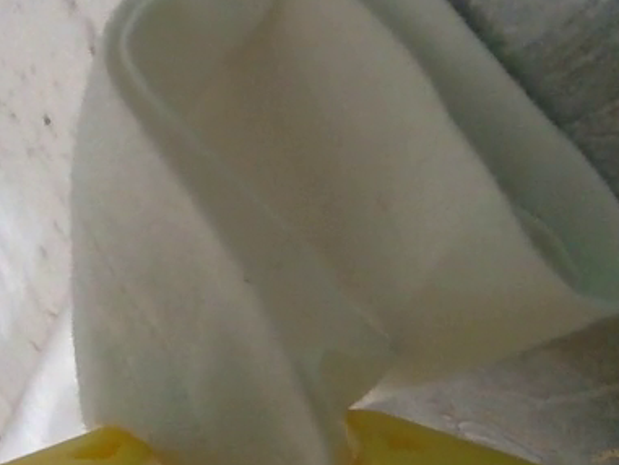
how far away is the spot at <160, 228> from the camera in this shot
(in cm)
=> ~7.2 cm
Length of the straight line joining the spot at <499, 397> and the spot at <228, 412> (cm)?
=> ~4.7 cm
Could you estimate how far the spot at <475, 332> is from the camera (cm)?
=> ~8.2 cm
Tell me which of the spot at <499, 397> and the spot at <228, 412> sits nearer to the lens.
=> the spot at <228, 412>
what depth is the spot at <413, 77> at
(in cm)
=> ~7.7 cm
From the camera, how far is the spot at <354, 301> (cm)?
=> ~8.5 cm
